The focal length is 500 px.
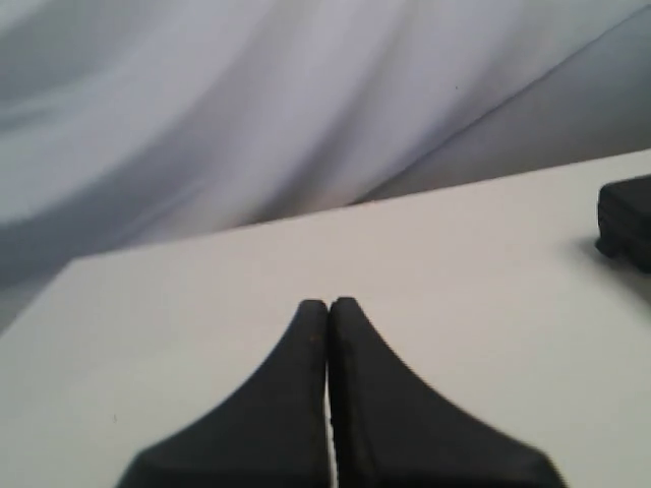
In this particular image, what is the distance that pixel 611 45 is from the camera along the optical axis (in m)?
0.84

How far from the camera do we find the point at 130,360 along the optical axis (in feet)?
1.65

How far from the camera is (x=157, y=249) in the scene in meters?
0.72

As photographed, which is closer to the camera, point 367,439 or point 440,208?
point 367,439

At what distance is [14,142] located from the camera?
0.93 m

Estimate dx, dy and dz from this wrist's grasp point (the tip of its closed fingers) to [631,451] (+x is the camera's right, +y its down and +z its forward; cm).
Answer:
(18.2, 10.6, 18.2)

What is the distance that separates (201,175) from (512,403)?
73.2 centimetres

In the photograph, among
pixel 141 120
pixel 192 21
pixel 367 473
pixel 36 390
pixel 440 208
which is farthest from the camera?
pixel 141 120

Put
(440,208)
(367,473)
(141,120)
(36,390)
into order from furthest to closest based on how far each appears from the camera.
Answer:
(141,120) → (440,208) → (36,390) → (367,473)

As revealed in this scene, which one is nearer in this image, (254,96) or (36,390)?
(36,390)

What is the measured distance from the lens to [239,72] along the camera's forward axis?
0.86 metres

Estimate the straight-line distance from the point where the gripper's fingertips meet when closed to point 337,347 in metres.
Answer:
0.03

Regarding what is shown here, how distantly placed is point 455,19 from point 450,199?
352 mm

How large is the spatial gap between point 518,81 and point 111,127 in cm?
72.4

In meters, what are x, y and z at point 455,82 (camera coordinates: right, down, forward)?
(0.228, -0.240, 0.871)

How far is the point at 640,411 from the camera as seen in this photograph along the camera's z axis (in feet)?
1.06

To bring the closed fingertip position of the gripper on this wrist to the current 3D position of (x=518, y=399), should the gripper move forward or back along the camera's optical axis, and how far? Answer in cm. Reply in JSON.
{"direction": "forward", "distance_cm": 23.5}

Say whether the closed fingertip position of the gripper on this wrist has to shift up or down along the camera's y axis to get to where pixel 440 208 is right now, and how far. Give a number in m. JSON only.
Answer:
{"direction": "up", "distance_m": 0.048}

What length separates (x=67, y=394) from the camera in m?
0.48

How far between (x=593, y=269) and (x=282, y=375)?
456mm

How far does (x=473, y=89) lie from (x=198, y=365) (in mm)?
663

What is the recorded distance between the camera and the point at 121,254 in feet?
2.43

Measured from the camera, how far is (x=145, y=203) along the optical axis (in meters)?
0.98

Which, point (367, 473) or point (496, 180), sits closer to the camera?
point (367, 473)

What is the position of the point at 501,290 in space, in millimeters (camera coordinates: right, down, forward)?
(164, 63, 464)

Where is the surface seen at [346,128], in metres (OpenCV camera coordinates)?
(0.041, -0.168, 0.907)

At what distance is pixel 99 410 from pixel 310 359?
0.44 metres
